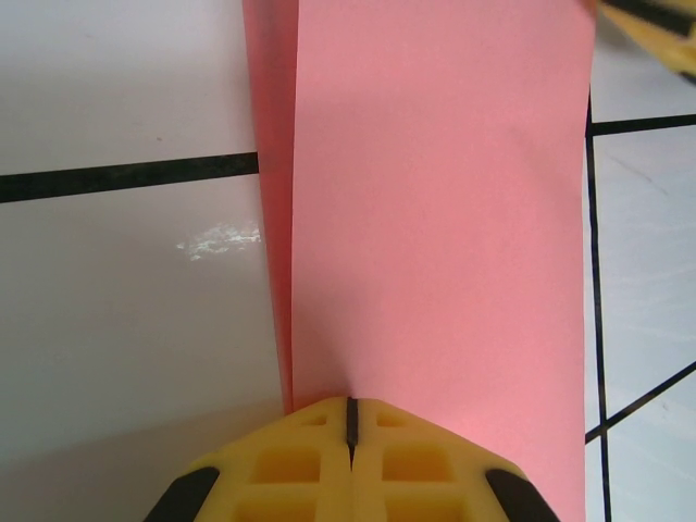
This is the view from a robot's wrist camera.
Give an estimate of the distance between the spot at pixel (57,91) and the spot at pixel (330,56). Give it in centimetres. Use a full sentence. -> As the crow flies, the spot at pixel (57,91) to the spot at pixel (330,56) is 4.8 cm.
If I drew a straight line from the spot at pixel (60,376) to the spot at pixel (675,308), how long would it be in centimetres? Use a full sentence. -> The vector from the spot at pixel (60,376) to the spot at pixel (675,308) has a length of 20.0 cm.
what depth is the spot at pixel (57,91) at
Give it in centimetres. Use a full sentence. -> The distance from the camera to the spot at pixel (57,91) is 6.6 cm.
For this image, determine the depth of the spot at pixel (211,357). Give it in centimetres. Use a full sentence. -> Looking through the camera, the spot at pixel (211,357) is about 8.1 cm away.
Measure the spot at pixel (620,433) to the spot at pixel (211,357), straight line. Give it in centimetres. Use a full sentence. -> The spot at pixel (620,433) and the spot at pixel (211,357) sit about 15.0 cm from each other.
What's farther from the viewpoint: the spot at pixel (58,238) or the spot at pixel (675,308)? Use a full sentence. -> Between the spot at pixel (58,238) and the spot at pixel (675,308), the object deeper in the scene is the spot at pixel (675,308).
